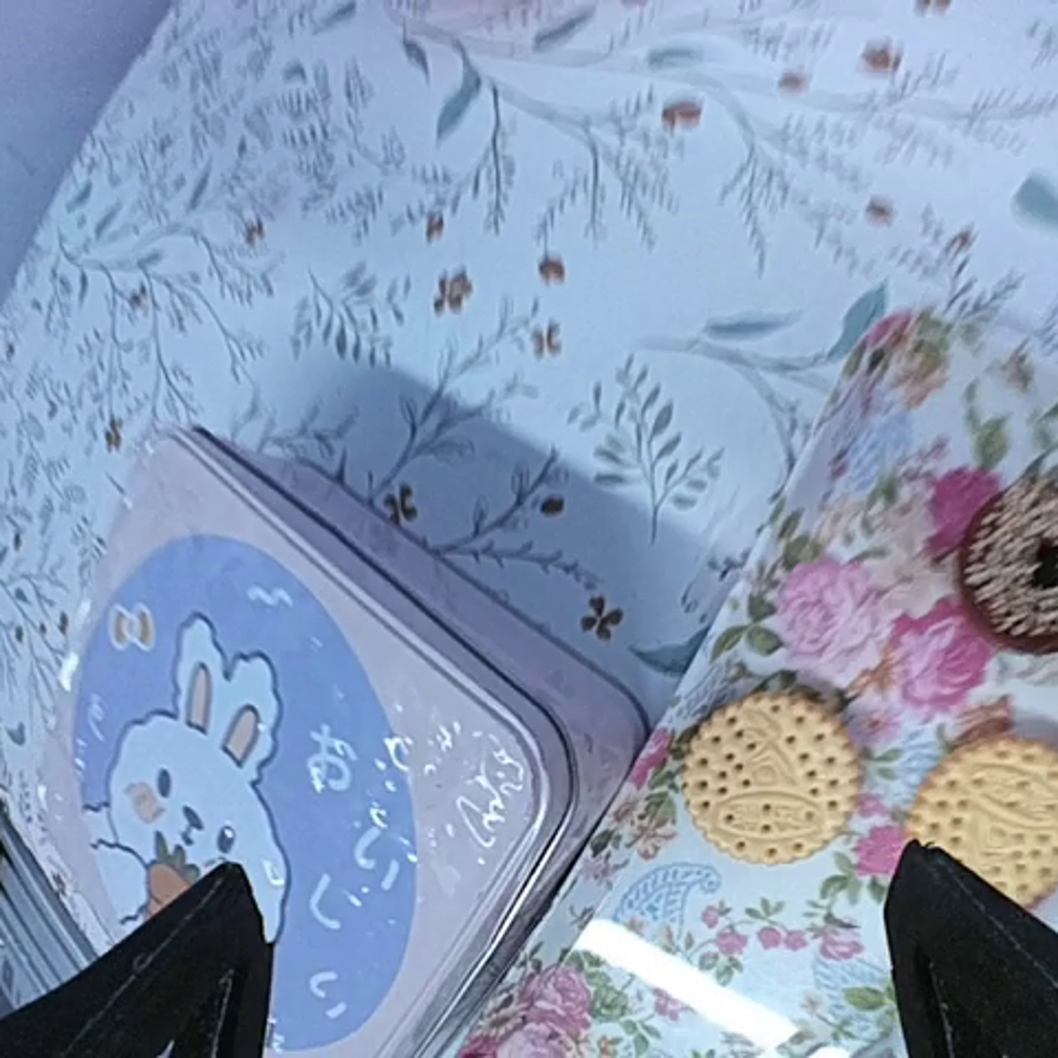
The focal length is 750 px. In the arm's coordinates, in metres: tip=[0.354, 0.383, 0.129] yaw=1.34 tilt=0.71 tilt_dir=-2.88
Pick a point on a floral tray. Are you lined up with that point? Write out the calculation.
Floral tray: pixel (677, 948)
Where the gripper would land, going straight down: (728, 781)
Gap right in the picture ≈ -0.018 m
Gap up in the picture ≈ -0.055 m
Picture right, in the arm's axes = (cos(yaw), sin(yaw)) = (cos(1.34), sin(1.34)) = (0.229, 0.973)
Picture up, in the arm's axes = (-sin(yaw), cos(yaw)) = (-0.973, 0.229)
Move = gap right × picture right + gap up × picture up = -0.018 × (0.229, 0.973) + (-0.055) × (-0.973, 0.229) = (0.049, -0.030) m
New position = tip + move = (0.354, 0.383) + (0.049, -0.030) = (0.403, 0.353) m
Length of the move = √(0.049² + (-0.030)²) = 0.057 m
Lined up (within 0.02 m)? 0.057 ≥ 0.02, so no
